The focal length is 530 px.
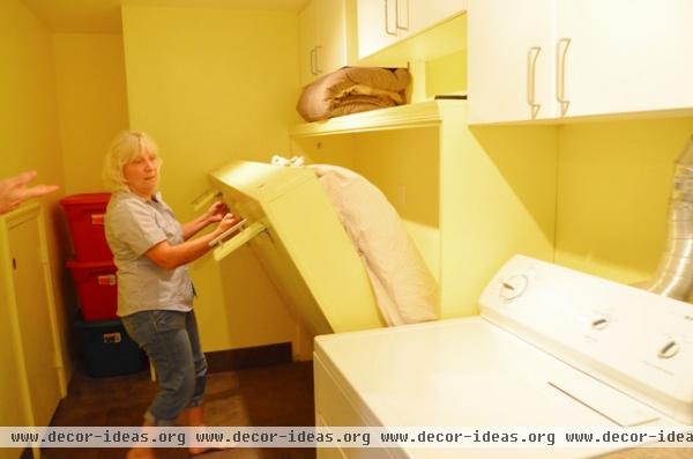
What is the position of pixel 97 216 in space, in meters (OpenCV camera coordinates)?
(-1.57, -0.08, 3.31)

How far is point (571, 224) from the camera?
1770 millimetres

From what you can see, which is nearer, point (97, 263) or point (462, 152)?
point (462, 152)

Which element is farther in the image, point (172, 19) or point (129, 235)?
point (172, 19)

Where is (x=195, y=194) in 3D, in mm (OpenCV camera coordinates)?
(-928, -213, 3236)

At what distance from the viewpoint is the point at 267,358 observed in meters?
3.52

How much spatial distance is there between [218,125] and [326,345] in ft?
6.85

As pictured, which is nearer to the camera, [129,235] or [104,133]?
[129,235]

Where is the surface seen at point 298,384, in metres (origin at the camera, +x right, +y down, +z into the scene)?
(-0.30, 0.96, 3.25)

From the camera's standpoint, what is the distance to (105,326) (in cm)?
339

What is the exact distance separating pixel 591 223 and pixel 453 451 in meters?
1.01

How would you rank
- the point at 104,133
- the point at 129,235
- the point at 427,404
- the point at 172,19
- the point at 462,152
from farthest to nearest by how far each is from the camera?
the point at 104,133, the point at 172,19, the point at 129,235, the point at 462,152, the point at 427,404

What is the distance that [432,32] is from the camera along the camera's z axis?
1.78 metres

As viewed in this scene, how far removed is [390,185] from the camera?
9.15 feet

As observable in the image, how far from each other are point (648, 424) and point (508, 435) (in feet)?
0.93

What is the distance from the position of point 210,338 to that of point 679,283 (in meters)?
2.77

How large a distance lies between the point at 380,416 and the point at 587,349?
0.55 metres

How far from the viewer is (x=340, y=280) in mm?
1726

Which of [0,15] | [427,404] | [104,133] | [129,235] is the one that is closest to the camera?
[427,404]

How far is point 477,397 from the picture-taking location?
1.21m

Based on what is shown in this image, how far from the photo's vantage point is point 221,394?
314cm

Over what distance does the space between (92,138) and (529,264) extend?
3360 mm

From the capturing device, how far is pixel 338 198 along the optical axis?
5.79 feet
